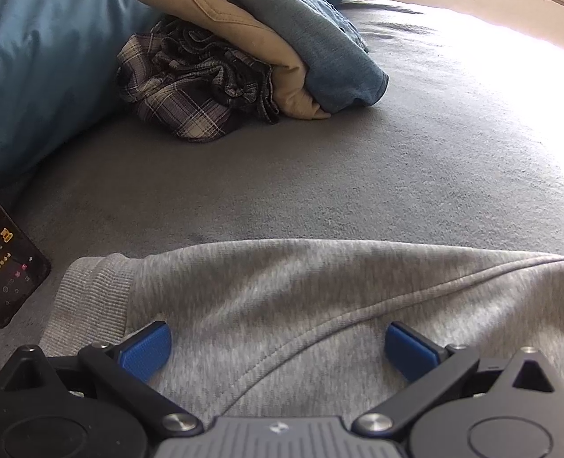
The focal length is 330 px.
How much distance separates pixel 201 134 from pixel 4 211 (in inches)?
7.46

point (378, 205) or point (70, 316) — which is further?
point (378, 205)

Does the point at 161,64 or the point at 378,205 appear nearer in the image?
the point at 378,205

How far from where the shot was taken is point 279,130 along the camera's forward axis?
295mm

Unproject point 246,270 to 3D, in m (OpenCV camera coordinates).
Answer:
(-0.018, 0.020, 0.161)

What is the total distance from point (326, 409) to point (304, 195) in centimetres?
14.6

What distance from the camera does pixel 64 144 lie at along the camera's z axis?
1.091 ft

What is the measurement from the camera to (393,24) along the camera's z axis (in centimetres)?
53.5

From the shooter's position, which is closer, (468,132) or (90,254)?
(90,254)

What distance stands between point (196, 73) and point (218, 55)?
0.03 meters

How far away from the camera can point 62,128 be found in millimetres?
279

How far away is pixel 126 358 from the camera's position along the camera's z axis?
0.307 feet

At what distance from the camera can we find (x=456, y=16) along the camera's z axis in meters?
0.63

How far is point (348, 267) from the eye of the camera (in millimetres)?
160

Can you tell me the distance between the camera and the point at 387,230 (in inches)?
8.07

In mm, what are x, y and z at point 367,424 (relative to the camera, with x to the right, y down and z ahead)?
(18, 41, 59)

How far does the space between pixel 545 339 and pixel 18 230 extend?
361 mm

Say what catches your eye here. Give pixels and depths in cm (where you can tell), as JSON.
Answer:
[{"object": "blue duvet", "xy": [9, 56]}, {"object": "grey sweatshirt", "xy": [319, 300], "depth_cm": 15.5}, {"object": "grey bed cover", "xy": [363, 158], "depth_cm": 25.7}]
